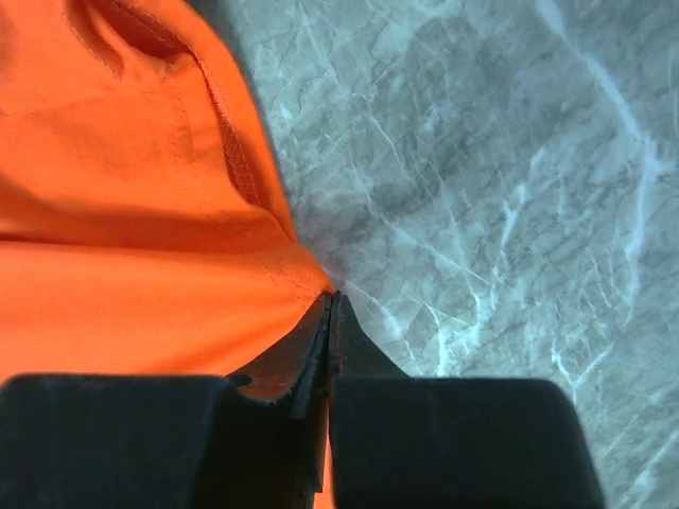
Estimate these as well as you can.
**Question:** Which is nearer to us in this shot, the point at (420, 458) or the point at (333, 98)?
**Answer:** The point at (420, 458) is closer to the camera.

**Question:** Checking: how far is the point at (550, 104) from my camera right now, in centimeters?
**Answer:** The point at (550, 104) sits about 15.2 centimetres away.

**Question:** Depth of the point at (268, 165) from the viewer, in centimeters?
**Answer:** That's 15.8 centimetres.

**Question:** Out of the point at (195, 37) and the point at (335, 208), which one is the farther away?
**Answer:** The point at (335, 208) is more distant.

